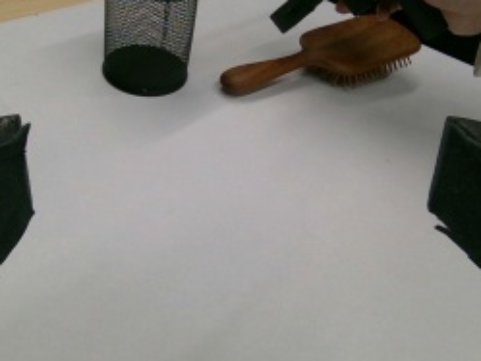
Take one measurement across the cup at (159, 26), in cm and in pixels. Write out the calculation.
Real size ≈ 7.5 cm
Opposite edges: (105, 26), (194, 26)
Size in the image = 194 - 105 = 89 px
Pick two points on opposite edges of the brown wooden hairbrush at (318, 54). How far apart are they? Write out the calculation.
Real size ≈ 5.7 cm
Opposite edges: (311, 29), (325, 79)
Size in the image = sqrt((325 - 311)^2 + (79 - 29)^2) = 52 px
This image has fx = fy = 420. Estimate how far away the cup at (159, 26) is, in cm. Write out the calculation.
Depth = focal length * real size / size in the image = 420 * 7.5 / 89 = 35.4 cm
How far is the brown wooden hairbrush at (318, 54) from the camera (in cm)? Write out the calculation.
Depth = focal length * real size / size in the image = 420 * 5.7 / 52 = 46.0 cm
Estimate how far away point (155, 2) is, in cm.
32.5
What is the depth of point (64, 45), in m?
0.430
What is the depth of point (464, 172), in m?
0.083
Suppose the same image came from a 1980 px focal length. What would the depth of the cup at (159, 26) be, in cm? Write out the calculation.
Depth = focal length * real size / size in the image = 1980 * 7.5 / 89 = 166.9 cm
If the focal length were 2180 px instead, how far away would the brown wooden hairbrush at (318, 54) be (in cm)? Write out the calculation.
Depth = focal length * real size / size in the image = 2180 * 5.7 / 52 = 239.0 cm
